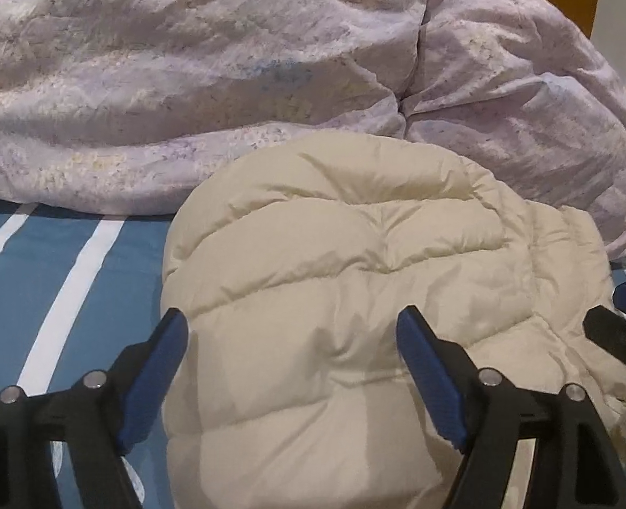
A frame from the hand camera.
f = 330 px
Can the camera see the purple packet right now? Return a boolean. false
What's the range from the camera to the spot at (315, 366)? 12.0cm or so.
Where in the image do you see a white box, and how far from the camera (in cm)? I can't see the white box here.
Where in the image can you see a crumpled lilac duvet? (199, 67)
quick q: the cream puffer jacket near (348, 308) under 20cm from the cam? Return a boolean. true
